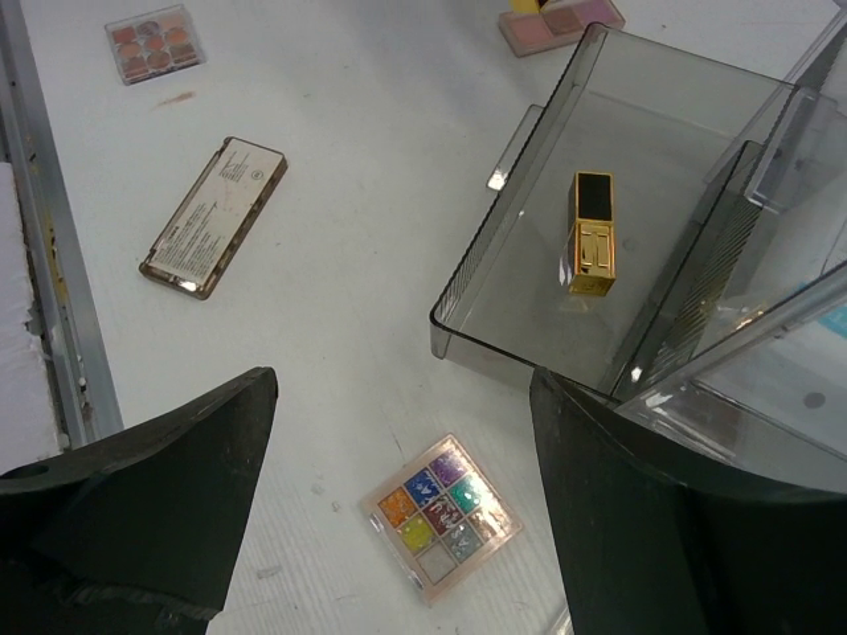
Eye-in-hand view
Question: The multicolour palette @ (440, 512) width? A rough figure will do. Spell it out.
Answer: Sixty-eight millimetres.

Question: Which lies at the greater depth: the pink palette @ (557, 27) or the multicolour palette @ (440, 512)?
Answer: The pink palette.

